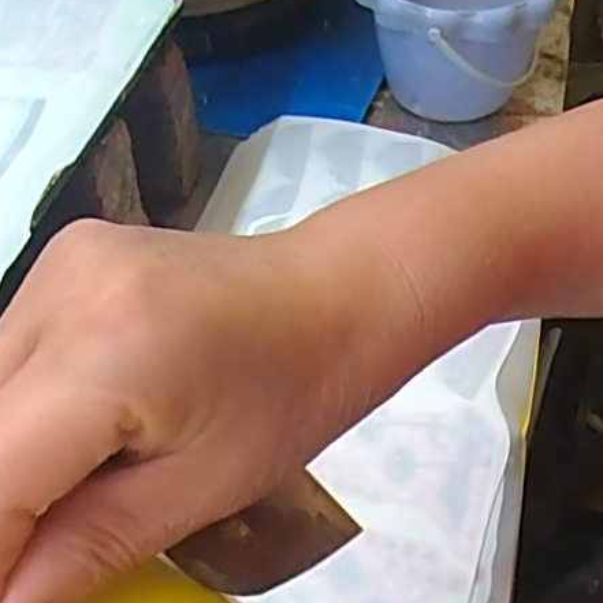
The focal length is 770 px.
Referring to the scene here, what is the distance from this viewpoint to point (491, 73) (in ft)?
1.882

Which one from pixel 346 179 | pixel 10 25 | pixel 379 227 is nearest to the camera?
pixel 379 227

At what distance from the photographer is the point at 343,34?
733 millimetres

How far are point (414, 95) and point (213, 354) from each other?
52.3 cm

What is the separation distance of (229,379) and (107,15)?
429 millimetres

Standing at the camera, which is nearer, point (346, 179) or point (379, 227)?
point (379, 227)

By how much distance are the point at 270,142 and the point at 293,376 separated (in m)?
0.491

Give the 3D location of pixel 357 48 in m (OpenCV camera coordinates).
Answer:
(0.053, -0.240, 0.722)

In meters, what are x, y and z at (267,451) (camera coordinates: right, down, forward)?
(-0.008, 0.034, 0.175)

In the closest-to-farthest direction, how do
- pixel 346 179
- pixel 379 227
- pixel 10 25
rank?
pixel 379 227
pixel 10 25
pixel 346 179

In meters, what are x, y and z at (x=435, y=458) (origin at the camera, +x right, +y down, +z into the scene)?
(0.077, 0.090, 0.441)

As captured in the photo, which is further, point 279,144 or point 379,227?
point 279,144

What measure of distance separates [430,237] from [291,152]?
1.380 feet

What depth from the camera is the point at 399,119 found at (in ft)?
2.213

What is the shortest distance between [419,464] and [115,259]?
1.044ft

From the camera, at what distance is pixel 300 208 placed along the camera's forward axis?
593mm

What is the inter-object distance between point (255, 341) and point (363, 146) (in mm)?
474

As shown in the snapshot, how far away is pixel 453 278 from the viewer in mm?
214

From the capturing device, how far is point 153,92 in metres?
0.513

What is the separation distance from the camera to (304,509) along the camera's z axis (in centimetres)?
22.7

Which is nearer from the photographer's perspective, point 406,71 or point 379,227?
point 379,227

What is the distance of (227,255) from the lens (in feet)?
0.592

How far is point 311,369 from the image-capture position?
0.574ft
